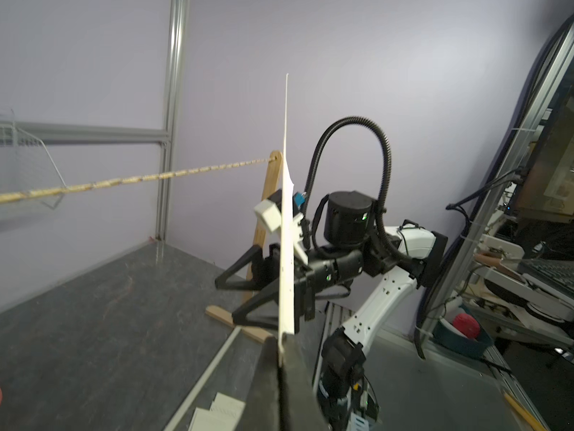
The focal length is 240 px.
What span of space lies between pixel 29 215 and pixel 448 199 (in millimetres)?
1068

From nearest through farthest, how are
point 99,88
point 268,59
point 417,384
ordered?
point 99,88, point 417,384, point 268,59

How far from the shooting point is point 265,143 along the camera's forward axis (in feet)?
2.57

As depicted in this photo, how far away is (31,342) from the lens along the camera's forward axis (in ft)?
1.56

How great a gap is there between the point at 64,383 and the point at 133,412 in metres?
0.14

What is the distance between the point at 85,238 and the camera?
0.69m

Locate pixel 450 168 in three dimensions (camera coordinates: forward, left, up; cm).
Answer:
(67.4, -43.7, 11.8)

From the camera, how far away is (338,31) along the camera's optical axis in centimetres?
66.9

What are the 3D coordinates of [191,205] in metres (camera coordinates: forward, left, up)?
(0.906, 0.368, 0.037)

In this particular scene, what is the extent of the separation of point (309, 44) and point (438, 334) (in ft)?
3.04

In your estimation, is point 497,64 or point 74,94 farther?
point 497,64

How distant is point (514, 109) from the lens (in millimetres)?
612

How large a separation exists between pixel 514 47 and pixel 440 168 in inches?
11.32

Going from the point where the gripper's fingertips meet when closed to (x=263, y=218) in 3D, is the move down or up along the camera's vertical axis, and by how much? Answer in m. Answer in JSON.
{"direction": "up", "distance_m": 0.046}

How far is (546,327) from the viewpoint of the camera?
1014 mm

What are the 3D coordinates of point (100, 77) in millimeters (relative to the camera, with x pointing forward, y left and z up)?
(593, 482, 334)

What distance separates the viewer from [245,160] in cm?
81.0

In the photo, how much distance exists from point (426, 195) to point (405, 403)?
1.627ft

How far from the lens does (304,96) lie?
0.73 m

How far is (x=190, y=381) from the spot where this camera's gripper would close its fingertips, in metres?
0.53

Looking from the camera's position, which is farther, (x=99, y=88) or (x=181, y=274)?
(x=181, y=274)

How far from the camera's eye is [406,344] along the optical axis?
779mm

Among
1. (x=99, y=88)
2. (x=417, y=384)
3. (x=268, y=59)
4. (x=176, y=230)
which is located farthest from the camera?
(x=176, y=230)

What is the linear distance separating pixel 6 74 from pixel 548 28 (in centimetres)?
114.0

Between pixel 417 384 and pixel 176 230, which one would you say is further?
pixel 176 230

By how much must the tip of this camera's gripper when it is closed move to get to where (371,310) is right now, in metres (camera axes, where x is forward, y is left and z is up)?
(0.428, -0.181, -0.137)

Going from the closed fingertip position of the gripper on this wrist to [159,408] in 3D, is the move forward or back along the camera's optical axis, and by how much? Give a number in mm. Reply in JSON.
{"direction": "forward", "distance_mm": 346}
